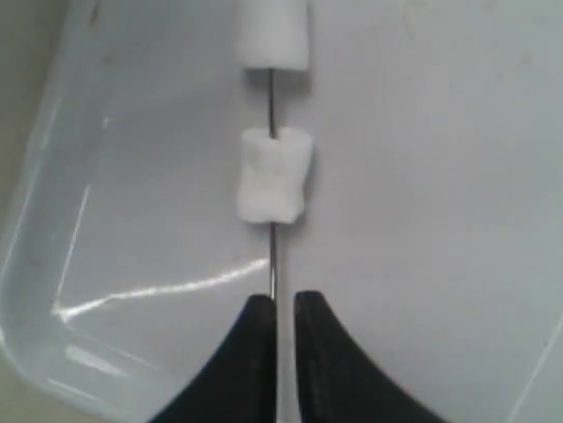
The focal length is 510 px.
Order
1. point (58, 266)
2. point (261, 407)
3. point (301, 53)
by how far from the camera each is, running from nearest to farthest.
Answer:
point (261, 407)
point (301, 53)
point (58, 266)

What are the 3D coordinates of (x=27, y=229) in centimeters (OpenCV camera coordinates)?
(-8.4, 0.6, 17.2)

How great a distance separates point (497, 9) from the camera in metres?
0.147

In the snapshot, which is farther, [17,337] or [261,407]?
[17,337]

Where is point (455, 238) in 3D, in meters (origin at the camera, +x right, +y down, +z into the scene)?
(0.055, 0.008, 0.163)

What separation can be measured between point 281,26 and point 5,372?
0.153m

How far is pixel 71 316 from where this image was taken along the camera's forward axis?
0.179 metres

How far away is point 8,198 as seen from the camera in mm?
173

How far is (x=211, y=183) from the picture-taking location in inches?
6.51

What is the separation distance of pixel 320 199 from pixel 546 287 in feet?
0.249

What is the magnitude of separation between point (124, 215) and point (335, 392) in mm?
114

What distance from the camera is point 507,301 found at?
166 millimetres

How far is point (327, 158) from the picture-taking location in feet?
0.527

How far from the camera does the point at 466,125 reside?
0.508 feet

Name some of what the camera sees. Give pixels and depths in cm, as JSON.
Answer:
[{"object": "skewer", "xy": [273, 263], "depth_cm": 16.8}]

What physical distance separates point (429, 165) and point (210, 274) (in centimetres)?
7.9

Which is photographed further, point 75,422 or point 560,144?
point 75,422

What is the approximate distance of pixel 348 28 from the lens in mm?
151
